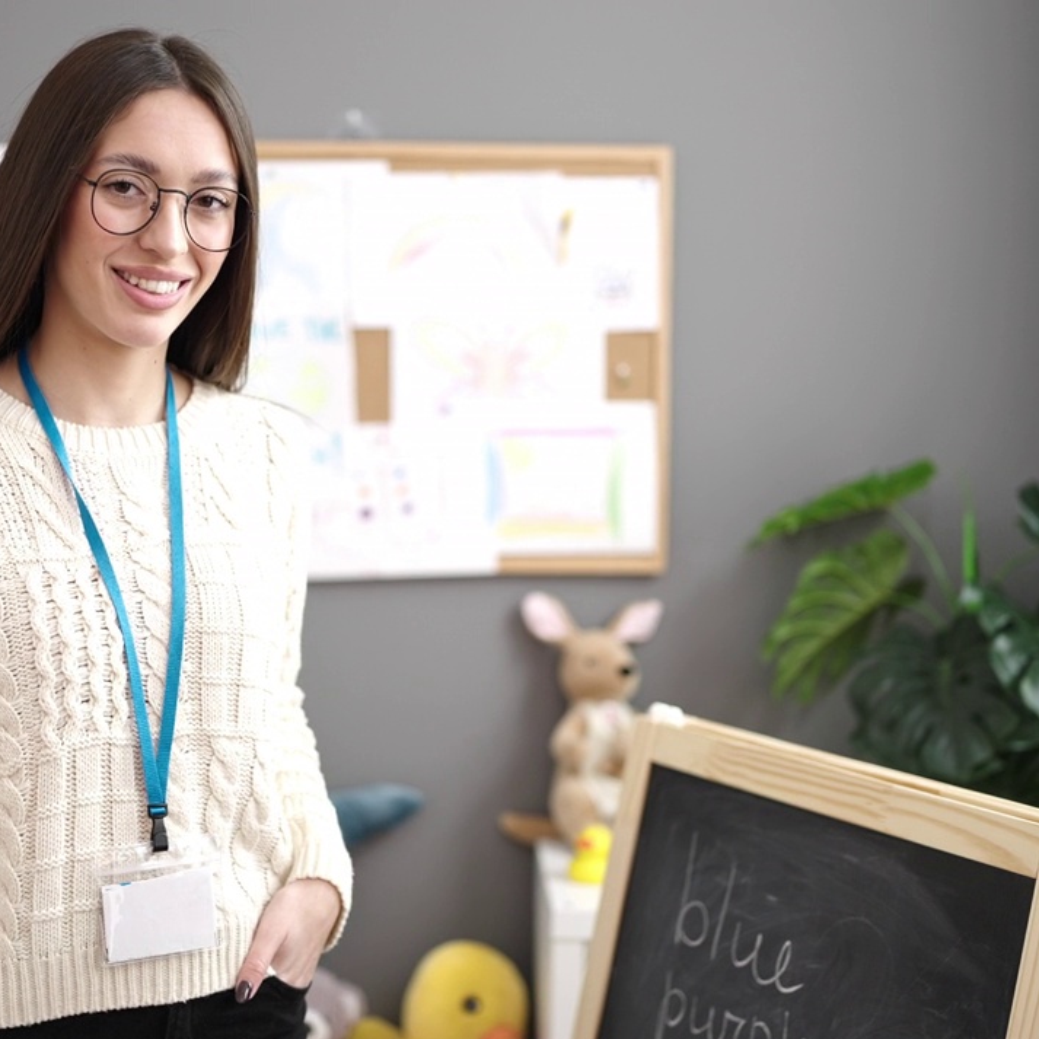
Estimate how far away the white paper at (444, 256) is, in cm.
255.9
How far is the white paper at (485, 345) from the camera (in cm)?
258.2
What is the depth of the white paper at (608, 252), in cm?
257.8
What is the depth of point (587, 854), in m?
2.422
